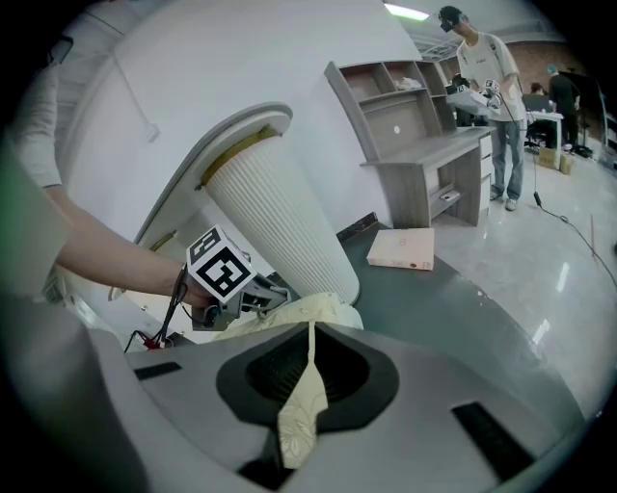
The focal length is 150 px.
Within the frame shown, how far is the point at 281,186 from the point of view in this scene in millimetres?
354

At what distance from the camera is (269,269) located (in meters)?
1.056

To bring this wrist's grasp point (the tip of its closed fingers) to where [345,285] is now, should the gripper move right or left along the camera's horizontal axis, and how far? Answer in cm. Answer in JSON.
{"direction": "right", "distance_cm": 15.1}

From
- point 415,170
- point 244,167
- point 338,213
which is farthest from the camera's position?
point 338,213

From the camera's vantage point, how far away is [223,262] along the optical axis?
0.556 feet

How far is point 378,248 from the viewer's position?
29.58 inches

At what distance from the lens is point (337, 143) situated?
744mm

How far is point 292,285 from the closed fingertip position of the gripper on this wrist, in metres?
0.477

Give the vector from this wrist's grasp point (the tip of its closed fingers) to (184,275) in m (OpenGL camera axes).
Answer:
(-0.184, 0.014, -0.072)

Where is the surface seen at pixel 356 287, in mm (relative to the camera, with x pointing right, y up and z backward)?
(210, -174, -647)

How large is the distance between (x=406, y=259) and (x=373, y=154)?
622 mm

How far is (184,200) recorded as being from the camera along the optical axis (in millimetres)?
381

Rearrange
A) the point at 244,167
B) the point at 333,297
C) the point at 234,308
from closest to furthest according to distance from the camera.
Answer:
the point at 234,308 < the point at 333,297 < the point at 244,167

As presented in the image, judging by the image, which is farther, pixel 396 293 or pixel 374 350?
pixel 396 293

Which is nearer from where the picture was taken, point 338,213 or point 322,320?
point 322,320

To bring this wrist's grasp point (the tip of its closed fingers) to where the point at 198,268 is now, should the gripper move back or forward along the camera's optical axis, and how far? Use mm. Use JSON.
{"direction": "forward", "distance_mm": 48}

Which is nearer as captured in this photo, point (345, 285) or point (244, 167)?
point (244, 167)

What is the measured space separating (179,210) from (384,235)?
3.284ft

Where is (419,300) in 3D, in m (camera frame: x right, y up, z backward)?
(0.436, -0.204, -0.486)

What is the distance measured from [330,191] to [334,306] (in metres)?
0.798

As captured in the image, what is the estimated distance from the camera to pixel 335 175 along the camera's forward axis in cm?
83.2

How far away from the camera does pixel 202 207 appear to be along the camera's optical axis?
75.5 cm

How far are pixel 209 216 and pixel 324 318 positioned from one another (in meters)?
0.930

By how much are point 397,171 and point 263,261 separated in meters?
1.012

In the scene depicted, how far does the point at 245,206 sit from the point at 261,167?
10.9cm

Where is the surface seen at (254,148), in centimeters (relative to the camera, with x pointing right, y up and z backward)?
(-13.2, 24.0, -29.2)

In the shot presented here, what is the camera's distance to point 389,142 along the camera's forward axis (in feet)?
2.569
